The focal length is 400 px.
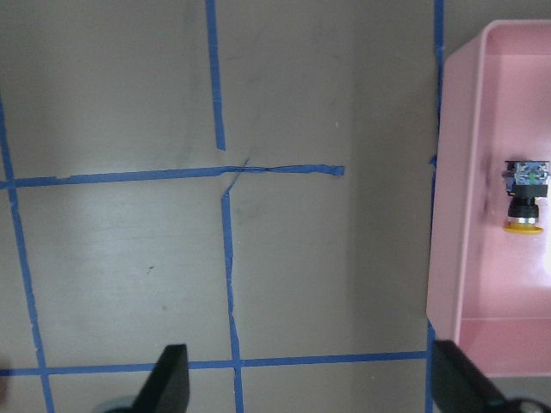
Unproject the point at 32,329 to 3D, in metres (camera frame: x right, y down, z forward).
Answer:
(-0.297, 0.148, 0.483)

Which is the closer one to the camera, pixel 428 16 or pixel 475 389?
pixel 475 389

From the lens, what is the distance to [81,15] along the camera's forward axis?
0.421 metres

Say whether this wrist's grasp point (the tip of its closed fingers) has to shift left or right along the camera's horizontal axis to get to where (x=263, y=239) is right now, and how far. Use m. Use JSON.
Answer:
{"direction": "left", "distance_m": 0.027}

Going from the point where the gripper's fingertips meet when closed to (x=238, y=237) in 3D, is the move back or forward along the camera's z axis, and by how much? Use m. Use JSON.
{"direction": "forward", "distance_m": 0.299}

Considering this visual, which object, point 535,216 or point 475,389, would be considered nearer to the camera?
point 475,389

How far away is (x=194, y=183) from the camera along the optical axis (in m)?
0.450

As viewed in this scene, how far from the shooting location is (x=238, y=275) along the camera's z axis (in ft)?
1.534

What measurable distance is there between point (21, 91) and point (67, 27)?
0.288 feet

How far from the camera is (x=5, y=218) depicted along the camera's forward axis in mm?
460

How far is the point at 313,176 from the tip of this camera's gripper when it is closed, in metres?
0.302

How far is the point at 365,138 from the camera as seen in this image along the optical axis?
0.438m

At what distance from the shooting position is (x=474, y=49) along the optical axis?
34.0 centimetres

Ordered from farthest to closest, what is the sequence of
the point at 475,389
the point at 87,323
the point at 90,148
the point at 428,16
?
the point at 87,323, the point at 90,148, the point at 428,16, the point at 475,389

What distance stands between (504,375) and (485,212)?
17.1 centimetres

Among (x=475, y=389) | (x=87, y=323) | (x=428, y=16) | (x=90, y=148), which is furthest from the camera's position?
(x=87, y=323)

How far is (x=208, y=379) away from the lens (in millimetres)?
490

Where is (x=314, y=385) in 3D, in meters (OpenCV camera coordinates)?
(0.047, 0.218, 0.489)

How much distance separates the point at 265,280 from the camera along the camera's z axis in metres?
0.468

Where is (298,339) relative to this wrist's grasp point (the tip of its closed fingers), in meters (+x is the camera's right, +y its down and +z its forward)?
(0.014, 0.100, 0.319)

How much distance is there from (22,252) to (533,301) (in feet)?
1.972

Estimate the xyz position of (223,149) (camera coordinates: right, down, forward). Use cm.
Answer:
(-5.9, -6.5, 44.3)

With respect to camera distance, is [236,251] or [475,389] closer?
[475,389]

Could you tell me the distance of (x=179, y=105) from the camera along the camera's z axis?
435mm

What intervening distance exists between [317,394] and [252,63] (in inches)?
15.63

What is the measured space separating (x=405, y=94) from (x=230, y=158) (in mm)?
201
